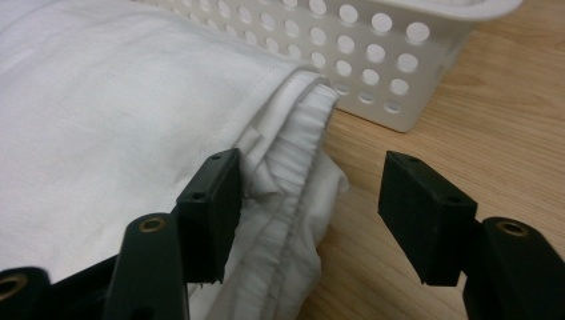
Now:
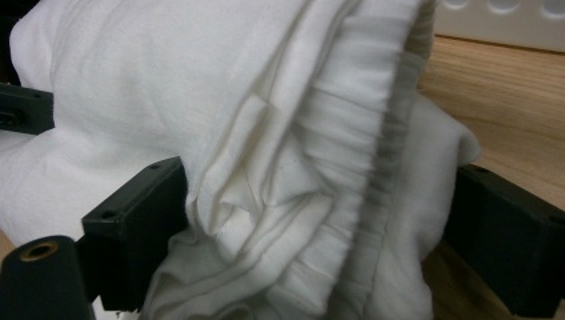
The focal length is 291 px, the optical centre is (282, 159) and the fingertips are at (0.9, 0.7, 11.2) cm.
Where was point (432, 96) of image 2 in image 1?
[326, 148]
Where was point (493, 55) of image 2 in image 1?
[363, 126]
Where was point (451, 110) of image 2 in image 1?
[337, 159]
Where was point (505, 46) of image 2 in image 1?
[371, 122]
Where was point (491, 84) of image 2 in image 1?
[361, 145]
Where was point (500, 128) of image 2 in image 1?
[363, 173]
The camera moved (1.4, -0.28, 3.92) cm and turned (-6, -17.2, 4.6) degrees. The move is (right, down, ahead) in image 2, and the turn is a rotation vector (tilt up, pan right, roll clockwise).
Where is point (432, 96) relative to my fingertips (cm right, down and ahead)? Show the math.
Same point in image 1: (326, 148)
Lens distortion: small
Without the rotation = (326, 148) rotated by (6, 17.2, -4.6) degrees = (421, 107)
Parallax in x = 421 - 432 = -11 px
Pixels from centre = 421 - 282 = 139 px
Depth = (focal length × move right - pixels from centre × move ahead) / parallax = (291 × 1.4 - 139 × 3.92) / (-11) = (407.4 - 544.88) / (-11) = -137.48 / (-11) = 12.5 cm
Right of the camera = (x - centre x) × depth / focal length = (432 - 282) × 12.5 / 291 = 6.4 cm
Down from the camera = (y - centre y) × depth / focal length = (96 - 159) × 12.5 / 291 = -2.7 cm
Offset = (right, down, depth) - fingertips = (6.4, -2.7, 12.5) - (0.9, 0.7, 11.2) = (5.5, -3.4, 1.3) cm
Between the fingers? no
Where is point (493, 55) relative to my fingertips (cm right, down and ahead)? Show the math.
Same point in image 1: (363, 126)
Lens distortion: small
Without the rotation = (363, 126) rotated by (6, 17.2, -4.6) degrees = (467, 76)
Parallax in x = 467 - 493 = -26 px
Pixels from centre = 467 - 282 = 185 px
Depth = (focal length × move right - pixels from centre × move ahead) / parallax = (291 × 1.4 - 185 × 3.92) / (-26) = (407.4 - 725.2) / (-26) = -317.8 / (-26) = 12.2 cm
Right of the camera ≈ 9.0 cm
Down from the camera ≈ -4.4 cm
Offset = (right, down, depth) - fingertips = (9.0, -4.4, 12.2) - (0.9, 0.7, 11.2) = (8.1, -5.1, 1.0) cm
Between the fingers? no
